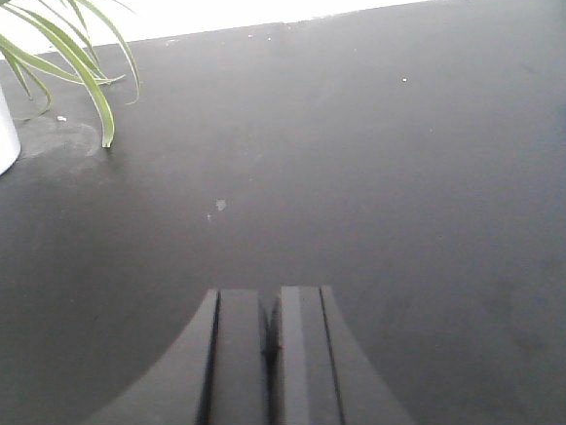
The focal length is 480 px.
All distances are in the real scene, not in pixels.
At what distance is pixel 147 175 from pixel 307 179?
14.8 centimetres

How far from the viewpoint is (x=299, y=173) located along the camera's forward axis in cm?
40.9

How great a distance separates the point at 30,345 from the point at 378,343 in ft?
0.679

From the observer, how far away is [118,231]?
37.3cm

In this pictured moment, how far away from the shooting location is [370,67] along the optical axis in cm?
57.1

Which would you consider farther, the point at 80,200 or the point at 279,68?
the point at 279,68

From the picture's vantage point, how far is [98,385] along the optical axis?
0.265 m

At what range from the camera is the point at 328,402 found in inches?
3.22

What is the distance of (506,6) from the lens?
69.9 cm

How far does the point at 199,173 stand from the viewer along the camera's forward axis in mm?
427

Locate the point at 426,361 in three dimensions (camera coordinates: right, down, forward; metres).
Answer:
(0.074, 0.077, 0.255)

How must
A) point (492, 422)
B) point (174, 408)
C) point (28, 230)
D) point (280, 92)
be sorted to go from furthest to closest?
point (280, 92) > point (28, 230) > point (492, 422) > point (174, 408)

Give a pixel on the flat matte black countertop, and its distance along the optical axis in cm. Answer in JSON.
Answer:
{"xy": [378, 180], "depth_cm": 38.6}

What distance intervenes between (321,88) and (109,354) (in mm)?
372

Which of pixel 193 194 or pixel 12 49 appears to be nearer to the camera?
pixel 193 194

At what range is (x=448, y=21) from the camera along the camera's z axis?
66.7cm

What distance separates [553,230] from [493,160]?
0.290 ft

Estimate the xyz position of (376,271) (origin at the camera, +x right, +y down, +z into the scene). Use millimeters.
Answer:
(59, 37, 309)
